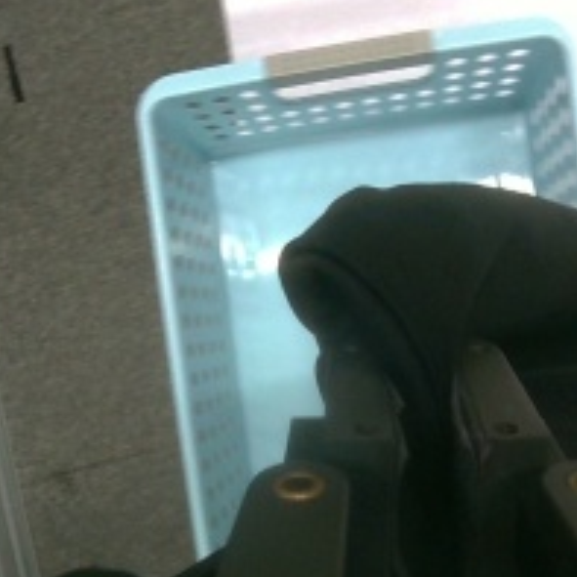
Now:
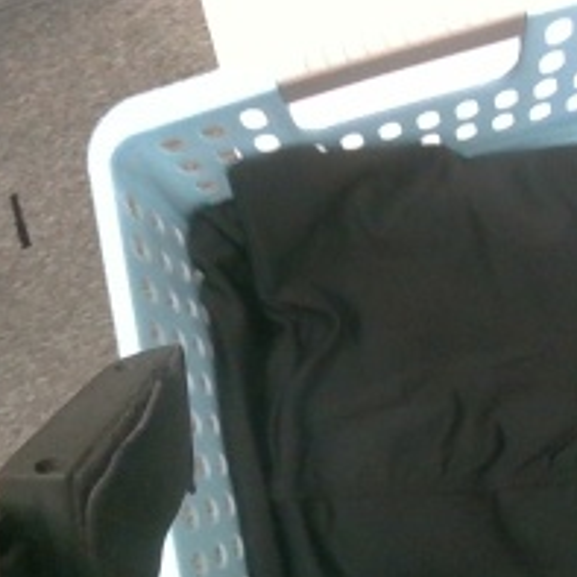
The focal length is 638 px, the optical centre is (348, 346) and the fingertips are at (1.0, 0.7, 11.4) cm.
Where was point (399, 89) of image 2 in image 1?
[351, 83]
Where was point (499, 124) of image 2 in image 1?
[422, 105]
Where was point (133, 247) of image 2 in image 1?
[163, 176]
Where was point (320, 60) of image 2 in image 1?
[298, 67]
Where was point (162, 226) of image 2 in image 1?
[185, 161]
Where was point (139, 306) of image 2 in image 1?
[165, 218]
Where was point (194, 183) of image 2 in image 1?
[206, 128]
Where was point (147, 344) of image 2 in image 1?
[170, 247]
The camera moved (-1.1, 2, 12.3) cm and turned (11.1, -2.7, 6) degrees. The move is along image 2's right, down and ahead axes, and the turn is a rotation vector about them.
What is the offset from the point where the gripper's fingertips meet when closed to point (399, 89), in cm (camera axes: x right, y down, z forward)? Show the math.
Match in image 1: (351, 83)
Lens distortion: small
Without the rotation = (351, 83) rotated by (-11.1, 2.7, -6) degrees = (360, 218)
Parallax in y = 218 - 89 = 129 px
Pixels from centre = 218 - 346 = -128 px
Depth = (focal length * move down - pixels from centre * move ahead) / parallax = (638 * 2 - (-128) * 12.3) / 129 = (1276 - (-1574.4)) / 129 = 2850.4 / 129 = 22.1 cm
Right of the camera = (x - centre x) * depth / focal length = (399 - 348) * 22.1 / 638 = 1.8 cm
Down from the camera = (y - centre y) * depth / focal length = (89 - 346) * 22.1 / 638 = -8.9 cm
Offset = (right, down, depth) - fingertips = (1.8, -8.9, 22.1) - (1.0, 0.7, 11.4) = (0.8, -9.6, 10.7) cm
Is that point where the fingertips would close? no
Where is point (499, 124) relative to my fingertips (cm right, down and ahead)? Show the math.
Match in image 1: (422, 105)
Lens distortion: small
Without the rotation = (422, 105) rotated by (-11.1, 2.7, -6) degrees = (430, 230)
Parallax in y = 230 - 124 = 106 px
Pixels from centre = 230 - 346 = -116 px
Depth = (focal length * move down - pixels from centre * move ahead) / parallax = (638 * 2 - (-116) * 12.3) / 106 = (1276 - (-1426.8)) / 106 = 2702.8 / 106 = 25.5 cm
Right of the camera = (x - centre x) * depth / focal length = (499 - 348) * 25.5 / 638 = 6.0 cm
Down from the camera = (y - centre y) * depth / focal length = (124 - 346) * 25.5 / 638 = -8.9 cm
Offset = (right, down, depth) - fingertips = (6.0, -8.9, 25.5) - (1.0, 0.7, 11.4) = (5.0, -9.6, 14.1) cm
Is that point where the fingertips would close? no
